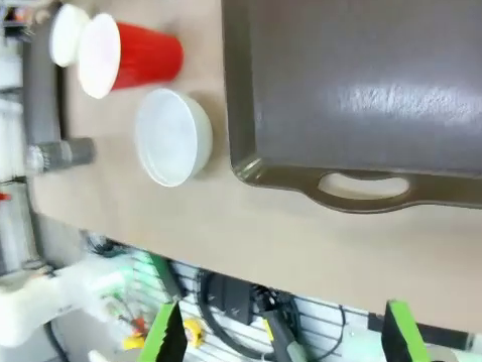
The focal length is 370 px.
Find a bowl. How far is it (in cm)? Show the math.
Pixel: (173, 138)
Edges: (173, 90), (173, 187)
Size in pixels = 187 - 90 = 97 px
Actual size ~ 11.8 cm
Distance = focal length * actual size / size in pixels = 370 * 11.8 / 97 = 45.0 cm
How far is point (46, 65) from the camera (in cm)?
66.0
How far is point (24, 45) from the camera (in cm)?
76.0
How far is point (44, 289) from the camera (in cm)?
74.2
